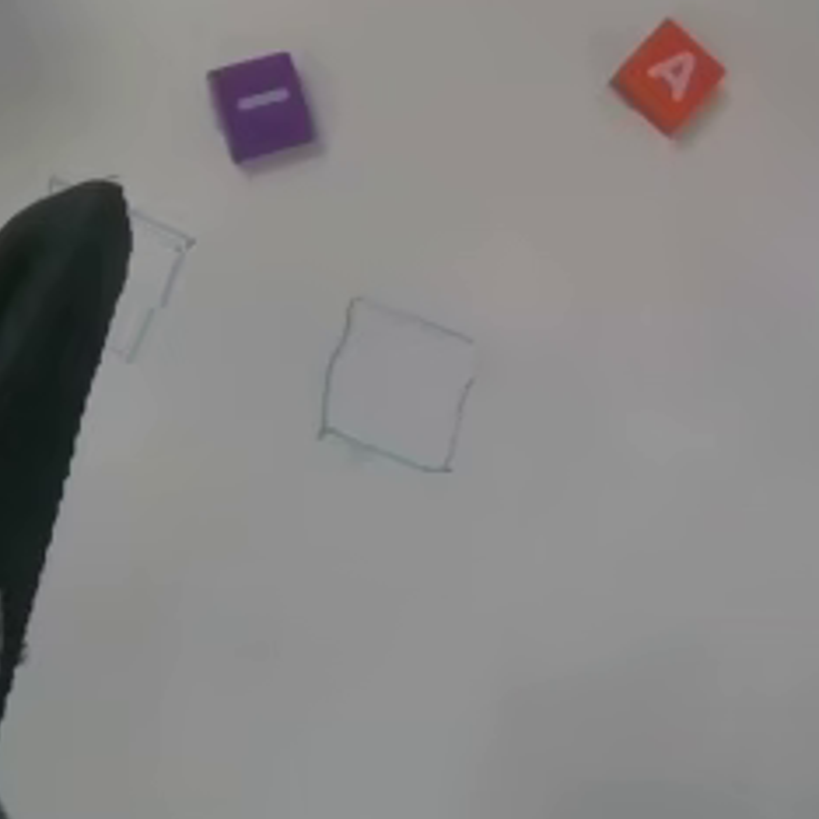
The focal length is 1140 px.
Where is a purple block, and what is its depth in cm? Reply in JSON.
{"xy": [260, 96], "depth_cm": 39.0}
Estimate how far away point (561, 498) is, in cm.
39.8
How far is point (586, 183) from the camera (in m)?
0.419
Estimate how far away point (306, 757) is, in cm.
37.0
